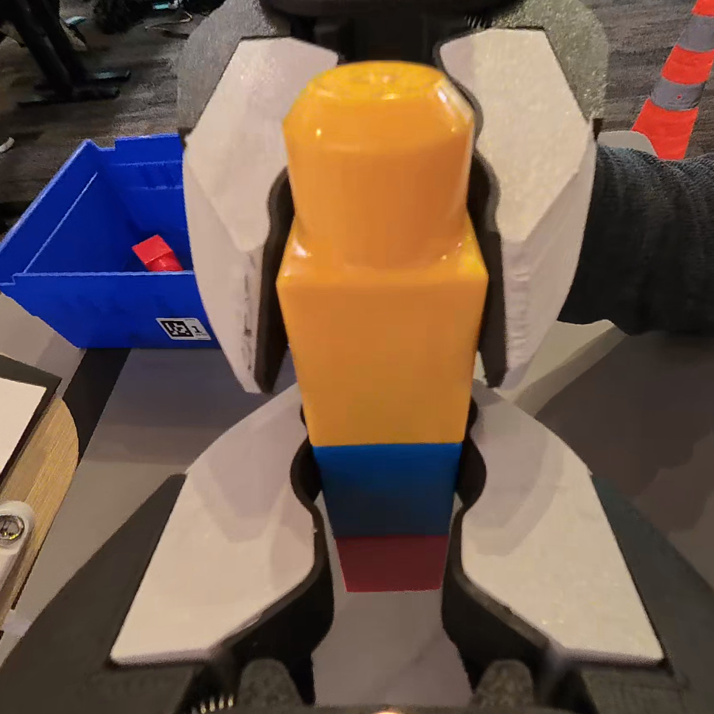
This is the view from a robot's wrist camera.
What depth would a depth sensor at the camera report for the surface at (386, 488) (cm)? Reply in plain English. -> Maybe 10.0 cm.
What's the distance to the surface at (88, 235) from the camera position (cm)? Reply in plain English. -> Roughly 52.9 cm.
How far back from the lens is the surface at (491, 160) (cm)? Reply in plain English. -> I'd say 8.7 cm.
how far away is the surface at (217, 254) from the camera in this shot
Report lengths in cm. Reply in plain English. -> About 8.4 cm from the camera.
